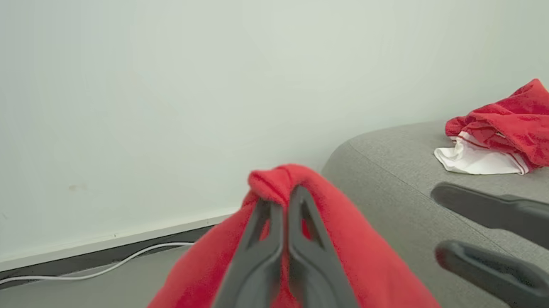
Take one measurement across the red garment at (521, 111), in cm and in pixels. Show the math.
Physical size ≈ 11.7 cm
Edge pixels: (506, 151), (534, 79)
Size in pixels = √((534 − 506)² + (151 − 79)²) = 77 px
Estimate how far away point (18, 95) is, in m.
0.468
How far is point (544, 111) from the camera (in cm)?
48.7
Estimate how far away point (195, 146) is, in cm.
64.3
